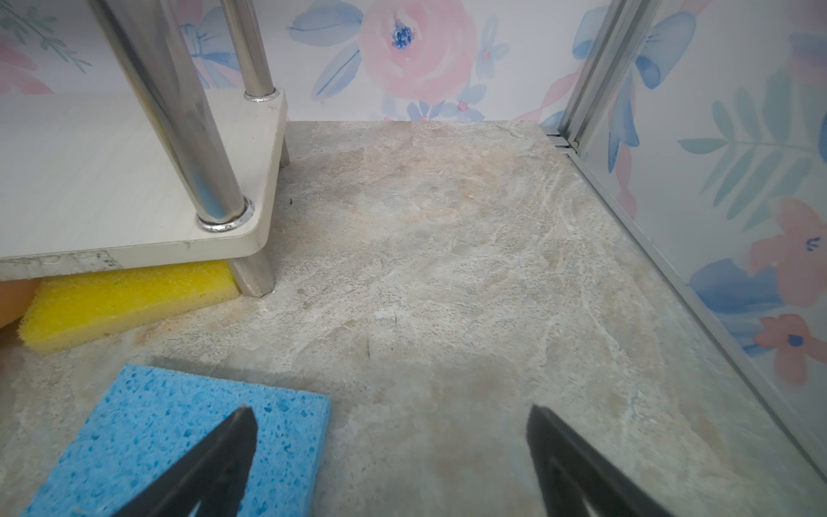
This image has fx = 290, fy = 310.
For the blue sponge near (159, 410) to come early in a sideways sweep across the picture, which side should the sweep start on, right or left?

left

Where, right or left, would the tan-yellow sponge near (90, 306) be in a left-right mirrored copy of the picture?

right

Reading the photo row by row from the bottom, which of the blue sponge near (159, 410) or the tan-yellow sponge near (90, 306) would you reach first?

the blue sponge

